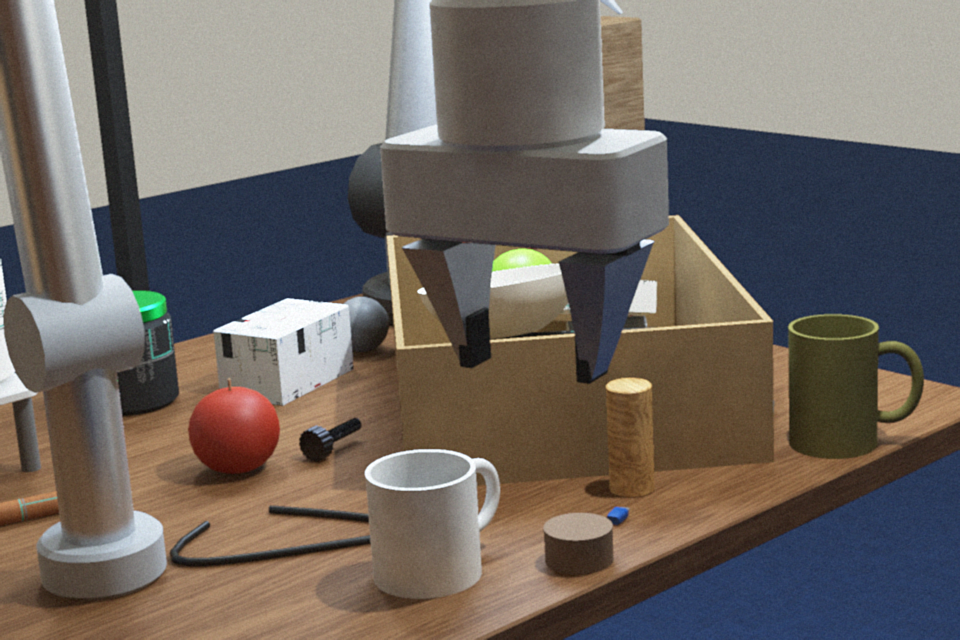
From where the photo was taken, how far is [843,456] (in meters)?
1.351

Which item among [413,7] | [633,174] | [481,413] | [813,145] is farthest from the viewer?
[813,145]

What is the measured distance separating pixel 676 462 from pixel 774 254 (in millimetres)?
3619

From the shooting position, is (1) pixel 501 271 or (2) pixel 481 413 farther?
(1) pixel 501 271

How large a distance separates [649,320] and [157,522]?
2.212 feet

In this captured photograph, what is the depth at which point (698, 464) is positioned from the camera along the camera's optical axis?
4.425 feet

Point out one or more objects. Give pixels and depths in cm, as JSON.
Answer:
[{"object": "plug", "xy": [618, 515], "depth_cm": 124.6}, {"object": "bolt", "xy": [323, 440], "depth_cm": 140.2}]

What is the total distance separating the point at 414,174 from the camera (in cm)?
72.2

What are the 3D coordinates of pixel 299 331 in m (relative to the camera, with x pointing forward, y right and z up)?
(1.572, -0.171, -0.011)

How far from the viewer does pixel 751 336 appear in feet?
4.338

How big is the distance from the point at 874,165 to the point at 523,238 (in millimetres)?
5576

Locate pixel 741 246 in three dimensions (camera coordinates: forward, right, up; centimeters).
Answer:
(499.9, 78.9, 22.2)

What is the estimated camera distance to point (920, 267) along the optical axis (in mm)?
4649

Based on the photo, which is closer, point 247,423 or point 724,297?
point 247,423

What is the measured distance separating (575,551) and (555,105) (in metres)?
0.540

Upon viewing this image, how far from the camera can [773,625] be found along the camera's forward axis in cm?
261.2

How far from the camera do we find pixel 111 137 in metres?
2.810

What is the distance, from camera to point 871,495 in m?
3.095
